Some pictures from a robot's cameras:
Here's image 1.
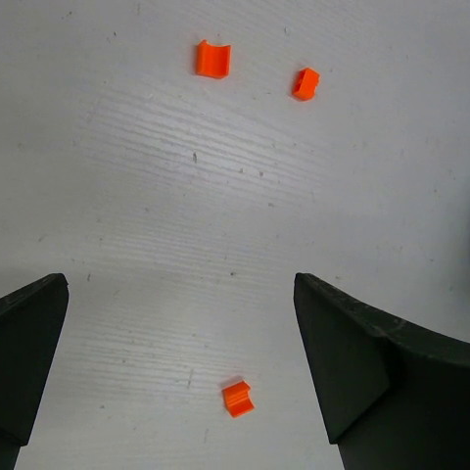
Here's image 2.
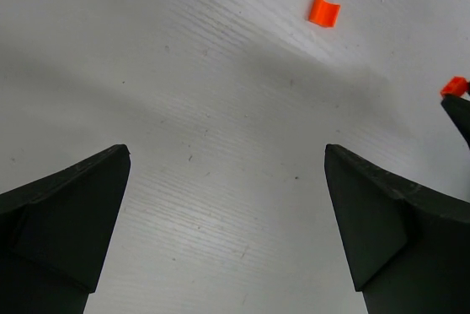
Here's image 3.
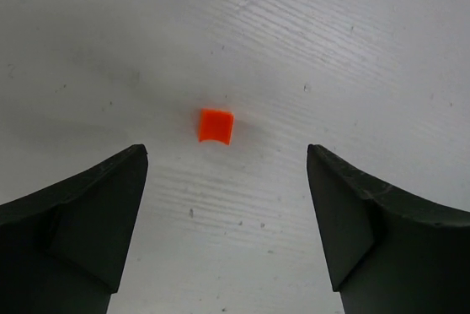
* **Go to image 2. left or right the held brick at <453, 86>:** right
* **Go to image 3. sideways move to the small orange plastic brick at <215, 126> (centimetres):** left: 0.5
